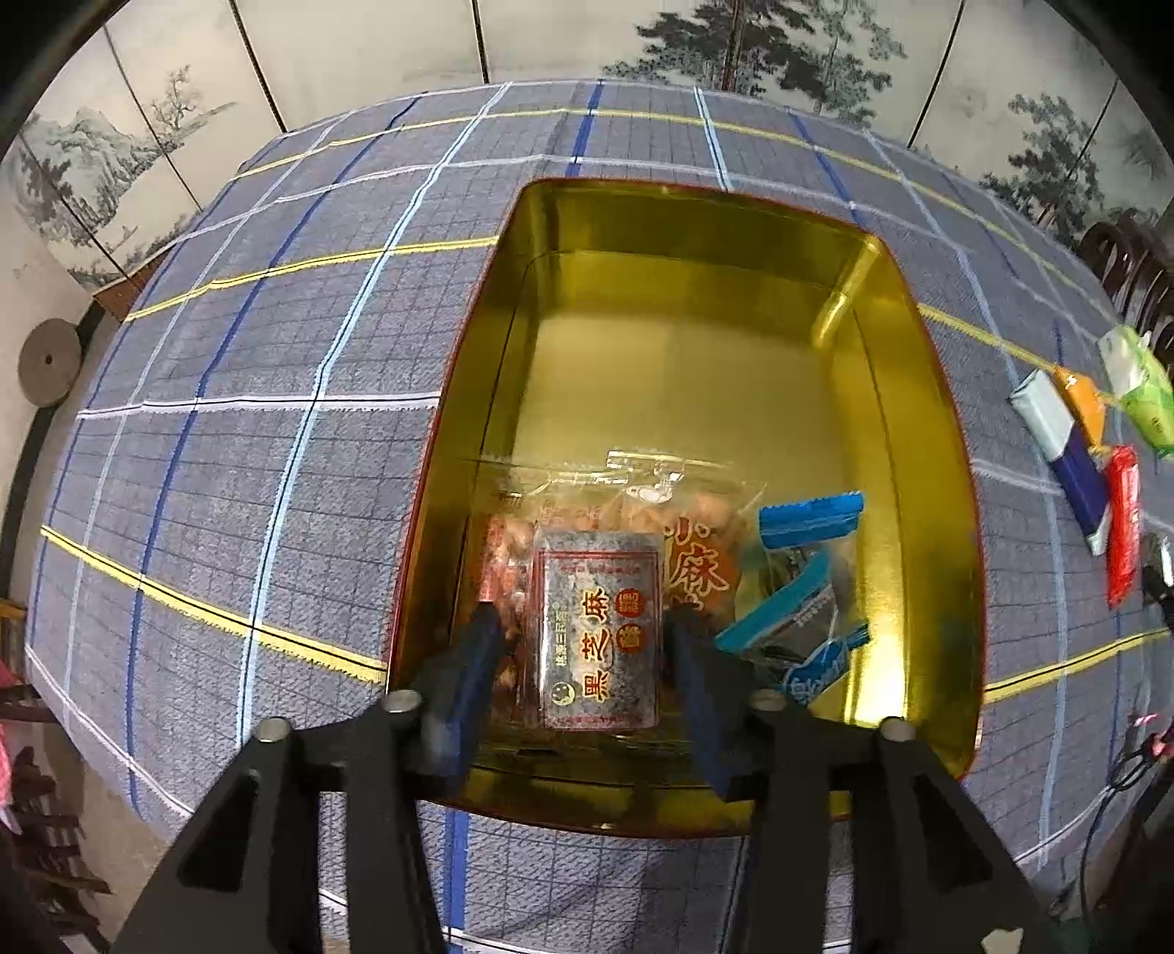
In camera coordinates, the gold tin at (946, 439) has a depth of 12.7 centimetres.
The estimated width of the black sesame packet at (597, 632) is 3.3 centimetres.
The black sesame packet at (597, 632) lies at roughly 10.6 centimetres from the camera.
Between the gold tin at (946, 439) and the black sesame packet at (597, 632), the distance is 14.3 centimetres.
